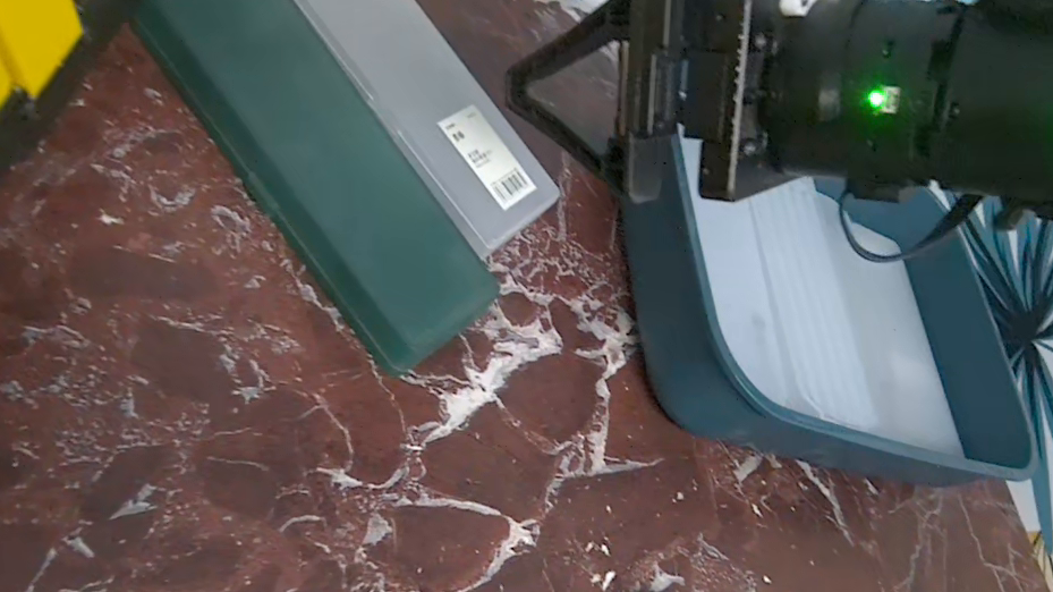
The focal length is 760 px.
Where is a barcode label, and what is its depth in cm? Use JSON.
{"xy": [470, 129], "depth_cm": 41.2}
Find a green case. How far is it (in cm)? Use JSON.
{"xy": [229, 35], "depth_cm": 34.4}
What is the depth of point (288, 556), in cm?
30.1
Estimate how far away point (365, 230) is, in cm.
34.7
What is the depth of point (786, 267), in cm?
55.0
